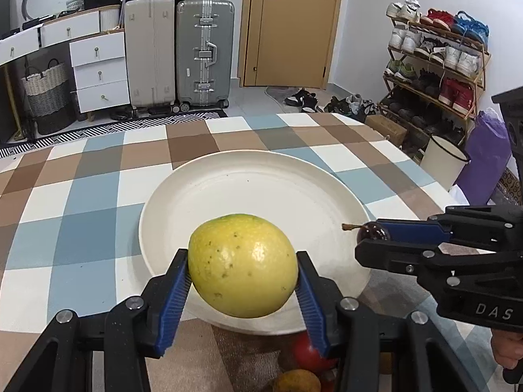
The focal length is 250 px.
Prompt: Where the large yellow-green fruit near 243,263 currently is, that's where the white plate near 294,194 should go; what's the move in the camera's left/right, up/down and forward/back directions? Use cm.
Response: left by 5.5 centimeters; down by 2.3 centimeters; back by 16.6 centimeters

Prompt: Hey, can you tell me if the large yellow-green fruit near 243,263 is wider than 3 centimeters? Answer yes or no.
Response: yes

